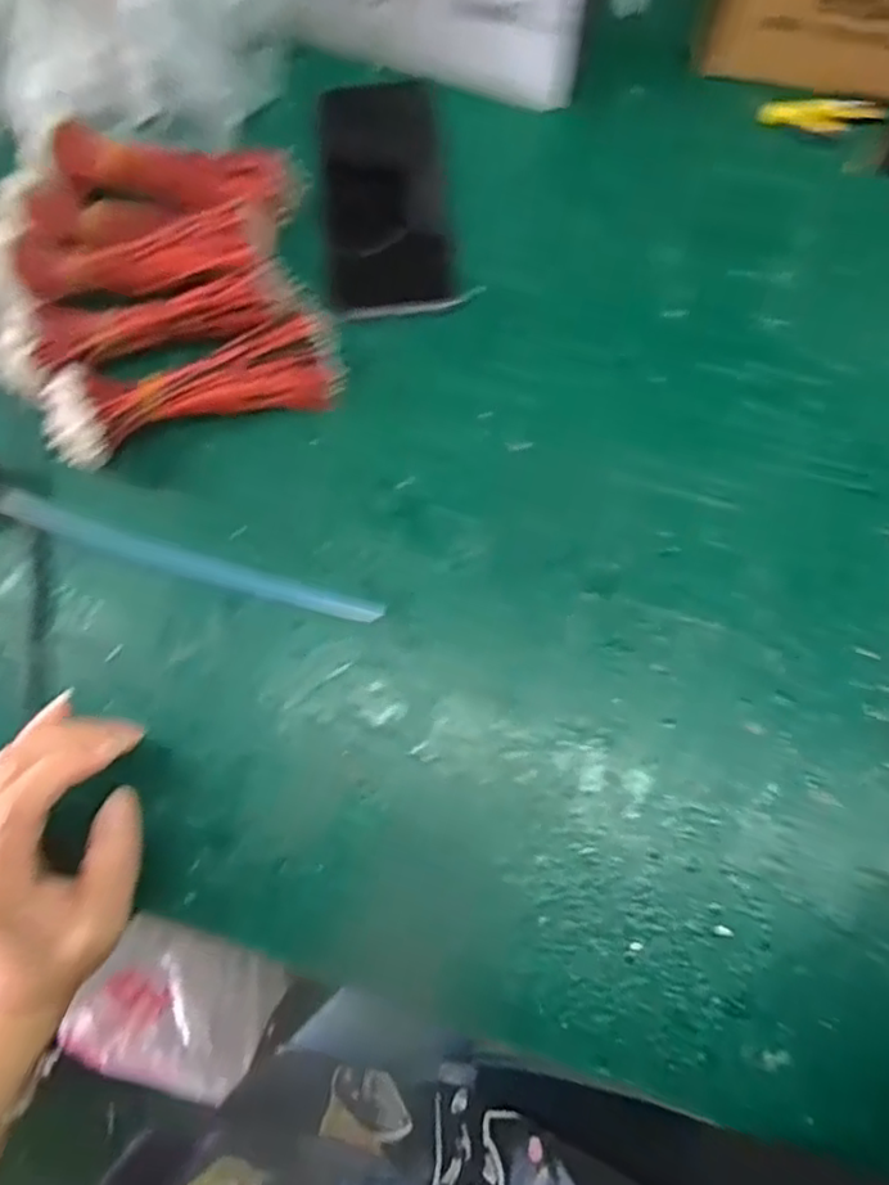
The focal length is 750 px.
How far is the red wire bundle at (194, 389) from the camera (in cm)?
38.7
